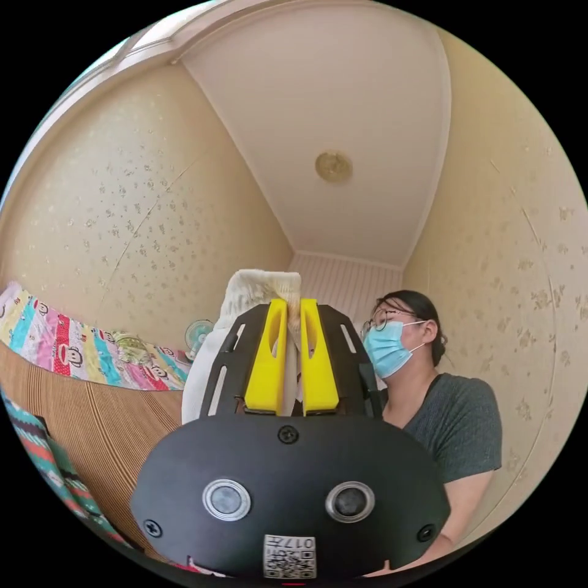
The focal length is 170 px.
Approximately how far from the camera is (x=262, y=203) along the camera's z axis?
2.33 meters

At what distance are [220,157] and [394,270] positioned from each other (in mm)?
3325

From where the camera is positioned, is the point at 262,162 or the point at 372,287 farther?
the point at 372,287

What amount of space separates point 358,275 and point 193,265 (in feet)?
9.03

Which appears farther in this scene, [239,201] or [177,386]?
[239,201]

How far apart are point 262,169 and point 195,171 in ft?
2.88

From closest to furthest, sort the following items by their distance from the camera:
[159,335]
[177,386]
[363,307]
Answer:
[177,386] < [159,335] < [363,307]

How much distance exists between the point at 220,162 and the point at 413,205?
7.701 feet

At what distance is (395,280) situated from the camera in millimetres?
2887

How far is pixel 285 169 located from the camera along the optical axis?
175.7cm

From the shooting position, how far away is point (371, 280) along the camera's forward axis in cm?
303.8

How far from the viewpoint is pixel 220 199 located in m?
1.72

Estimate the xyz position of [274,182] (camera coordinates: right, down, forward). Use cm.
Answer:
(-31.8, -158.8, 200.6)

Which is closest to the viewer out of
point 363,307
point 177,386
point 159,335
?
point 177,386

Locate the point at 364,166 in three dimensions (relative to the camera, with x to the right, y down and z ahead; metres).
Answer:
(0.710, -1.401, 1.406)

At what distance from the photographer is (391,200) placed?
168.4 centimetres

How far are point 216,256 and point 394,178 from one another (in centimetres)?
225.7

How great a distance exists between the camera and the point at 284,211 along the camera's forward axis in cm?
253.6

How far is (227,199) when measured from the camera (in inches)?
70.87

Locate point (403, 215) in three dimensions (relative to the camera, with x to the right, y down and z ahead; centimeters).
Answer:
(136.8, -107.7, 180.0)

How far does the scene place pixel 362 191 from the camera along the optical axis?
1.73m

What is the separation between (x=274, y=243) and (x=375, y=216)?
5.549ft

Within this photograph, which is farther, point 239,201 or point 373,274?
point 373,274
